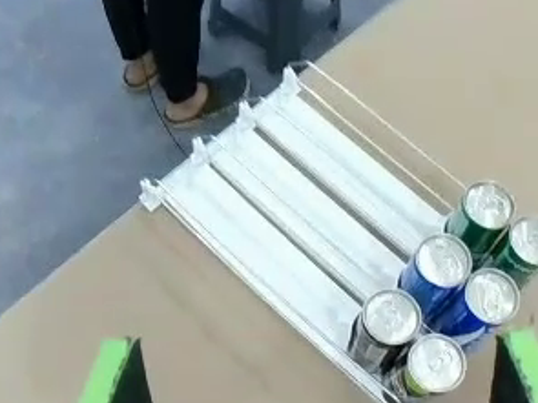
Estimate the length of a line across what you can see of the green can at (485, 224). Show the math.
Physical size ≈ 5.1 cm
Edges: (459, 204), (502, 236)
Size in the image = √((502 − 459)² + (236 − 204)²) = 54 px
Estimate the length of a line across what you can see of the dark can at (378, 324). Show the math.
Physical size ≈ 4.8 cm
Edges: (361, 308), (401, 345)
Size in the image = √((401 − 361)² + (345 − 308)²) = 54 px
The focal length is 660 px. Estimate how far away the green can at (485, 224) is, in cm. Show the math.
Depth = focal length × physical size ÷ size in the image = 660 × 5.1 ÷ 54 = 62.3 cm
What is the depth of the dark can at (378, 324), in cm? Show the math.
Depth = focal length × physical size ÷ size in the image = 660 × 4.8 ÷ 54 = 58.7 cm
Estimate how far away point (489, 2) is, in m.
0.95
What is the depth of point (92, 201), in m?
1.67
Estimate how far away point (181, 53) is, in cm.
153.9
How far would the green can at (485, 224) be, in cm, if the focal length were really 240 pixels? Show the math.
Depth = focal length × physical size ÷ size in the image = 240 × 5.1 ÷ 54 = 22.7 cm
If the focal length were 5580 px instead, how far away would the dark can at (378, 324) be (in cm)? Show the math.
Depth = focal length × physical size ÷ size in the image = 5580 × 4.8 ÷ 54 = 496.0 cm
